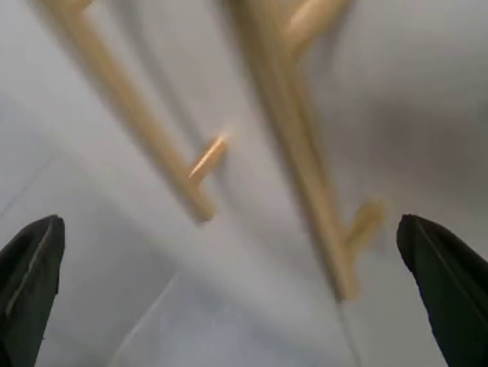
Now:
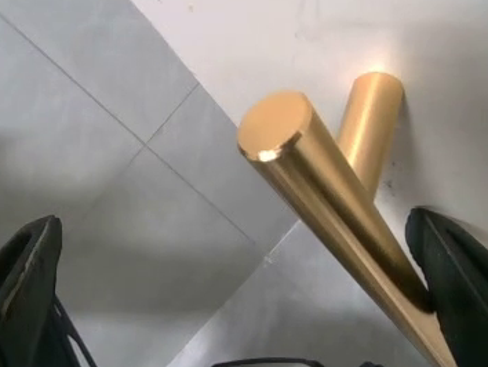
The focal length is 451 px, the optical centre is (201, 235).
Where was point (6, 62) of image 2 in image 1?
out of view
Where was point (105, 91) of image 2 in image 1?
out of view
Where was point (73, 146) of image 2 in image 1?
out of view
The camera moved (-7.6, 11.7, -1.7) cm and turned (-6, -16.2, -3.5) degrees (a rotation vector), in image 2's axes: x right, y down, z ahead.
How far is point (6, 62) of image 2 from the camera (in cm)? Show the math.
Match in image 1: out of view, so can't triangulate
Estimated depth ≈ 53.5 cm
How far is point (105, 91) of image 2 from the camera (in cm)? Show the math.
Match in image 1: out of view, so can't triangulate
Estimated depth ≈ 60.3 cm
